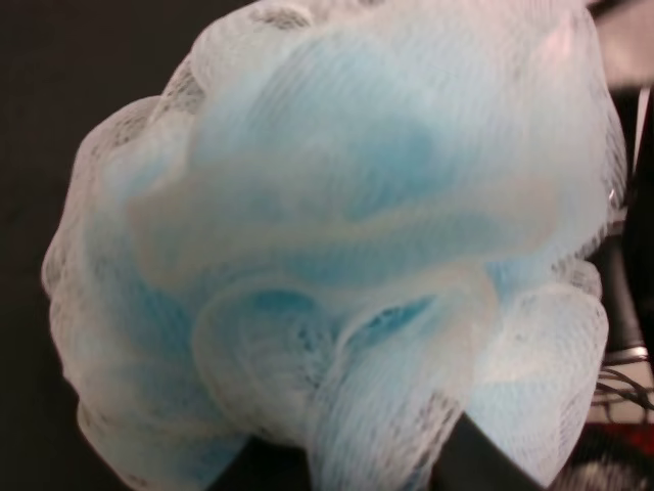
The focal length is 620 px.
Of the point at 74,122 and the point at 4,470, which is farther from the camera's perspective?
the point at 74,122

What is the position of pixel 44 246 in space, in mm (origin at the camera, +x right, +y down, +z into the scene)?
(-157, -2, 341)

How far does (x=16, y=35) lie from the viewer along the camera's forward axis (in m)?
0.354

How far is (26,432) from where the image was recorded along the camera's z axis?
0.317 m

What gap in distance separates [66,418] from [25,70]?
7.66 inches

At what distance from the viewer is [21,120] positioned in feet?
1.136

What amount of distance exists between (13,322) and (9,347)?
0.013m

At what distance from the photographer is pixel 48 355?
0.331 m

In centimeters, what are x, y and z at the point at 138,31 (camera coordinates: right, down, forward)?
(-12.6, -14.1, 40.4)

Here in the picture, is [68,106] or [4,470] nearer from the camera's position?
[4,470]

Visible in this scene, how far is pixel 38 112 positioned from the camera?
353 millimetres

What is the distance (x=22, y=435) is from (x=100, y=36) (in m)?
0.237

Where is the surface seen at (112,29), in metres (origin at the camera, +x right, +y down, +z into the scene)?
(-0.138, -0.138, 0.393)

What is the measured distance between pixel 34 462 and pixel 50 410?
26 millimetres

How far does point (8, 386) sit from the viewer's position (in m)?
0.315

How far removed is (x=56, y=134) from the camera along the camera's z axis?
1.172 ft

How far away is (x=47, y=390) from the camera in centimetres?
32.7

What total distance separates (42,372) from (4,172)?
108 millimetres

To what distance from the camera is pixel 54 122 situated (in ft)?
1.173

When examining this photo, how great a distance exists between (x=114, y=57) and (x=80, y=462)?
9.43 inches
